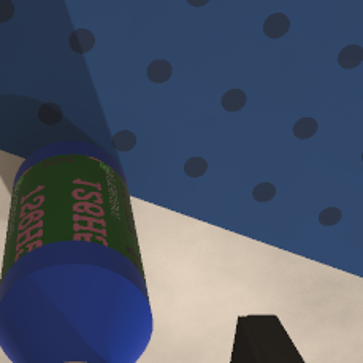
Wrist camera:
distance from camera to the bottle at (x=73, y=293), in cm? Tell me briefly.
Around 22.6 centimeters.
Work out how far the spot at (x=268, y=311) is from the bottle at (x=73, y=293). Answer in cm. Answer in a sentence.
I'd say 20.0 centimeters.
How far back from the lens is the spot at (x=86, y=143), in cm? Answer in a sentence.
I'd say 31.9 centimeters.
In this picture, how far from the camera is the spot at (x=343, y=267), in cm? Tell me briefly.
Depth: 38.9 centimeters.
